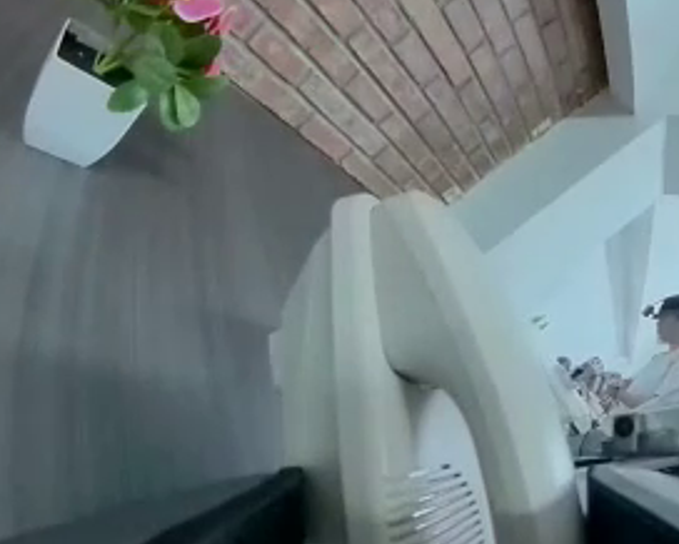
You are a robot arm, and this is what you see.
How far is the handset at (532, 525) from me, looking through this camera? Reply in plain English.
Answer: The handset at (532, 525) sits 2.8 in from the camera.
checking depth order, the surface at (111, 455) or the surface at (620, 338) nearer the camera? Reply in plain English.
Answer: Comparing how far the surface at (111, 455) and the surface at (620, 338) are from the camera, the nearer is the surface at (111, 455).
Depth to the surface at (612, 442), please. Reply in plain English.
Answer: From where the picture was taken, the surface at (612, 442) is about 9.0 in away.
